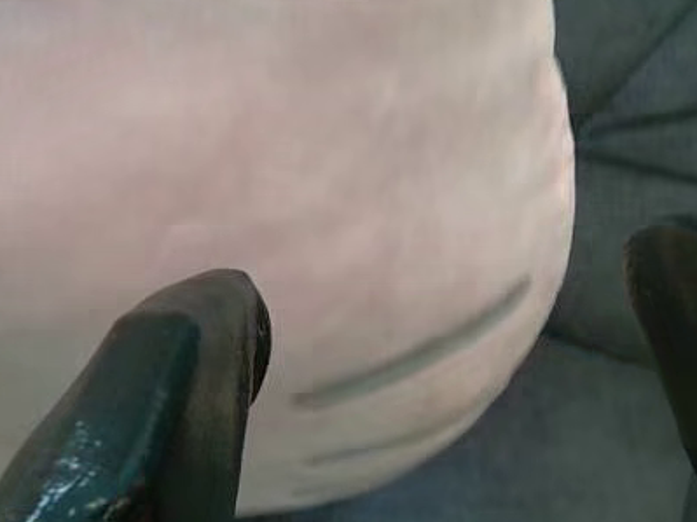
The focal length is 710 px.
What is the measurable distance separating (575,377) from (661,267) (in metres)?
0.394

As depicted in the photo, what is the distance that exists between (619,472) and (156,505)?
0.417 metres

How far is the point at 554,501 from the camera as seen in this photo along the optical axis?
1.279 ft

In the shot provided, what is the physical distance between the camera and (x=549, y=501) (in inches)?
15.30

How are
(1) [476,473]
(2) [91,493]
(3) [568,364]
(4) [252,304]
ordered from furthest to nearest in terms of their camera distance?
(3) [568,364]
(1) [476,473]
(4) [252,304]
(2) [91,493]

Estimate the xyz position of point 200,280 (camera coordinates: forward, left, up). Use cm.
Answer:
(9.2, 1.9, -0.2)

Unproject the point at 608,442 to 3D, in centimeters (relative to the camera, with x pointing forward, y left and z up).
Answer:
(43.1, -16.4, -11.4)

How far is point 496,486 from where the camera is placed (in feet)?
1.270

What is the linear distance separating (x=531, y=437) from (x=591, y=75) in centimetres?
21.9

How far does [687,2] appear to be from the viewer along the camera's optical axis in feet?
1.284

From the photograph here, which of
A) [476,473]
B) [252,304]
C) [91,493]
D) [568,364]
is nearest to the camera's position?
[91,493]

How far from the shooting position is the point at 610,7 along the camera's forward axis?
1.321ft

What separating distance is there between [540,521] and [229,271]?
0.338 meters

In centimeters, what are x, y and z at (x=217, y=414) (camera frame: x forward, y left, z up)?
(7.2, 1.4, -1.6)

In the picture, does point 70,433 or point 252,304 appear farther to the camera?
point 252,304

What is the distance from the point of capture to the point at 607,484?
16.05 inches

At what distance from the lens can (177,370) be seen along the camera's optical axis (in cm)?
6.6

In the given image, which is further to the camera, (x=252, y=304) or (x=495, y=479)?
(x=495, y=479)

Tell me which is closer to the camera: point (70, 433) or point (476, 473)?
point (70, 433)

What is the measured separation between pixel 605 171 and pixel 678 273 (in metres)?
0.375

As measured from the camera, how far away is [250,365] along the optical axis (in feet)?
0.285

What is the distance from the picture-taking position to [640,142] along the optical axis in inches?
16.75
